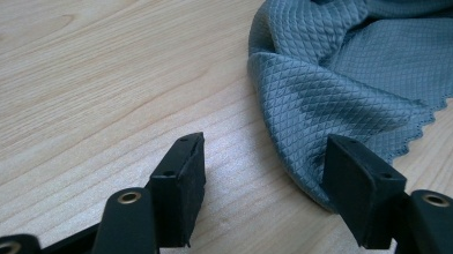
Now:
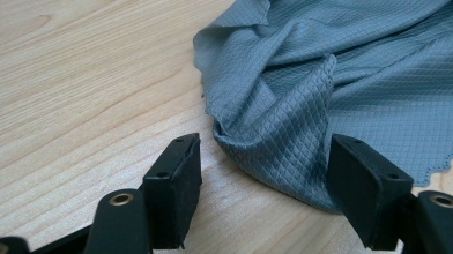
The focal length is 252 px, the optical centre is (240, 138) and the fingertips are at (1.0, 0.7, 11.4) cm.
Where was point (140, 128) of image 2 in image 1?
[170, 129]
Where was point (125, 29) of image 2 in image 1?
[149, 29]
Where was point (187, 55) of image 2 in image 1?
[213, 57]
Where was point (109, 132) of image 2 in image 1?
[139, 132]
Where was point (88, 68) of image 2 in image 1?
[114, 68]
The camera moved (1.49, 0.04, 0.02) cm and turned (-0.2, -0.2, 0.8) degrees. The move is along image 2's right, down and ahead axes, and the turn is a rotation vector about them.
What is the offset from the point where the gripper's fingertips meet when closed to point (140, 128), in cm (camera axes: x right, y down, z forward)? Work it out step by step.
Same point in image 1: (170, 129)
Lens distortion: small
Corrected for the turn = (170, 129) rotated by (0.2, 0.2, -0.8) degrees = (171, 129)
Parallax in x = 171 - 140 = 31 px
Pixels from centre = 171 - 240 = -69 px
Depth = (focal length × move right - pixels from centre × move ahead) / parallax = (252 × 1.49 - (-69) × 0.02) / 31 = (375.48 - (-1.38)) / 31 = 376.86 / 31 = 12.2 cm
Right of the camera = (x - centre x) × depth / focal length = (140 - 240) × 12.2 / 252 = -4.8 cm
Down from the camera = (y - centre y) × depth / focal length = (128 - 138) × 12.2 / 252 = -0.5 cm
From the fingertips = (right, down, depth) - fingertips = (-4.8, -0.5, 12.2) - (1.0, 0.7, 11.4) = (-5.8, -1.2, 0.8) cm
Would closing now pinch that exact spot? no
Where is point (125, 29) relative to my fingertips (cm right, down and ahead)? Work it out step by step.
Same point in image 1: (149, 29)
Lens distortion: small
Corrected for the turn = (149, 29) rotated by (0.2, 0.2, -0.8) degrees = (148, 29)
Parallax in x = 148 - 125 = 23 px
Pixels from centre = 148 - 240 = -92 px
Depth = (focal length × move right - pixels from centre × move ahead) / parallax = (252 × 1.49 - (-92) × 0.02) / 23 = (375.48 - (-1.84)) / 23 = 377.32 / 23 = 16.4 cm
Right of the camera ≈ -7.6 cm
Down from the camera ≈ -7.2 cm
From the fingertips = (right, down, depth) - fingertips = (-7.6, -7.2, 16.4) - (1.0, 0.7, 11.4) = (-8.6, -7.9, 5.0) cm
Would closing now pinch that exact spot? no
